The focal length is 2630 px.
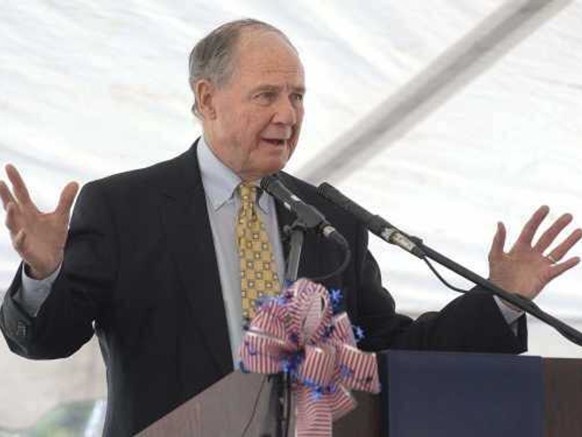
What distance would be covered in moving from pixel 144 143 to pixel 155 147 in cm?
6

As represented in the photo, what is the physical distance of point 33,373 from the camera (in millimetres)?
8310

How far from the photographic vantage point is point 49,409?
833 centimetres

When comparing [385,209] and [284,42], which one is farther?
[385,209]

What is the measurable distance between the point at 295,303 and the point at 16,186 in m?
1.10

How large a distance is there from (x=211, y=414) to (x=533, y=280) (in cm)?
147

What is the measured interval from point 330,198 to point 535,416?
87 centimetres

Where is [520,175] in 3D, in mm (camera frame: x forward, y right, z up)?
(8979, 785, 146)

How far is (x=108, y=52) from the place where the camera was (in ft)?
25.8

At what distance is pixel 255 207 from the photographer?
6.00 metres

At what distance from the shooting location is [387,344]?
235 inches

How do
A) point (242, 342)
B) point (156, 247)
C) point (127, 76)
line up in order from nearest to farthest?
1. point (242, 342)
2. point (156, 247)
3. point (127, 76)

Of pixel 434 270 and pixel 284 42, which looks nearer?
pixel 434 270

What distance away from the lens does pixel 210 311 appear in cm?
545

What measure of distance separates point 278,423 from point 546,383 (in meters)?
0.65

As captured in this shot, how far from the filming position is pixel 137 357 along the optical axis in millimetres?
5483

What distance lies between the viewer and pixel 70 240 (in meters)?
5.69

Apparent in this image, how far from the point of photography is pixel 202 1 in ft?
25.7

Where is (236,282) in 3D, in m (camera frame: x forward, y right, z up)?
(5.68, -0.12, -0.14)

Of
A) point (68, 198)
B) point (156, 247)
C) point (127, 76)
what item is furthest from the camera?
point (127, 76)

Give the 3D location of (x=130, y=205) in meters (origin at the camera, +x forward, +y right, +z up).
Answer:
(5.81, -0.36, 0.03)

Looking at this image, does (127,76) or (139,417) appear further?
(127,76)

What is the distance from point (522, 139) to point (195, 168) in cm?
292
